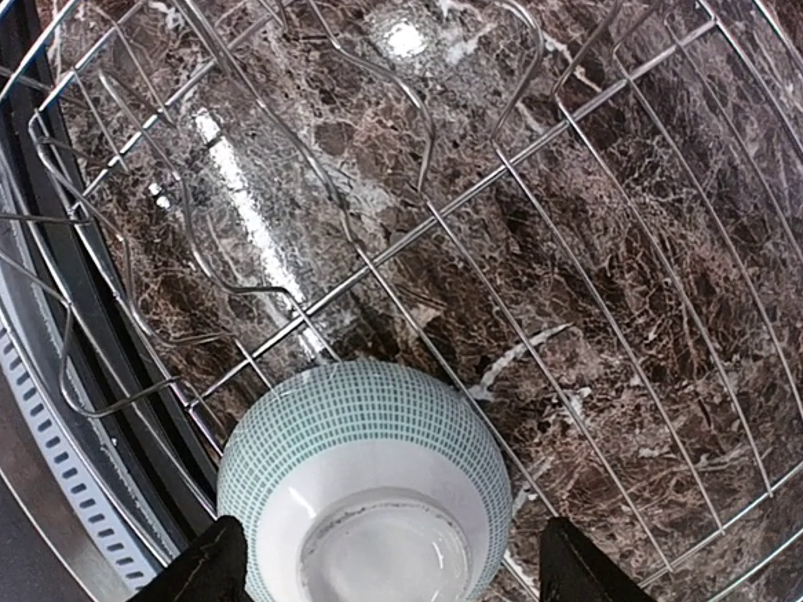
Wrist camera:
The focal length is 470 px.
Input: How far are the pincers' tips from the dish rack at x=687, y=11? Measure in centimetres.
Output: 24.4 cm
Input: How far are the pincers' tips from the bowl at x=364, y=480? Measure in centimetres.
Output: 2.9 cm
